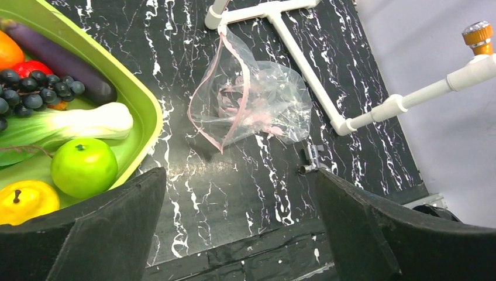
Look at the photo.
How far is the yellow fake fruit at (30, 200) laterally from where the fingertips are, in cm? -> left 24.5
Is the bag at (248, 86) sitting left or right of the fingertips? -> right
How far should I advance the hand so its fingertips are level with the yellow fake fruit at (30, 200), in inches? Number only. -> 2.0
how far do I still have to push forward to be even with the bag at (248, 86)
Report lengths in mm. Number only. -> 240
